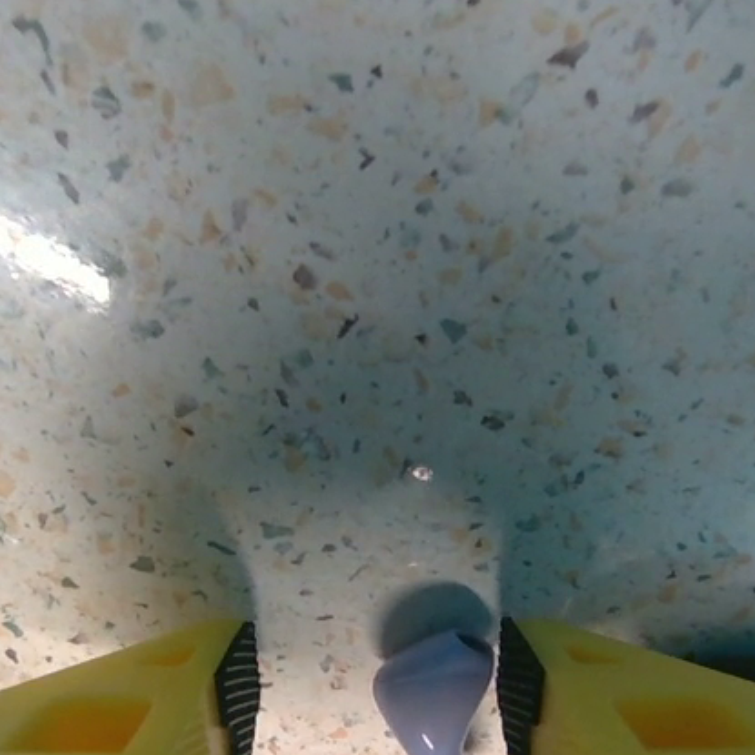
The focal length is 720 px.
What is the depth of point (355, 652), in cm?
9.8
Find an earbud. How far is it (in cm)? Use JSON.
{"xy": [430, 686], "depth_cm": 8.9}
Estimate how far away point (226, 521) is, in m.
0.09
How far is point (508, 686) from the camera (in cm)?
8.8
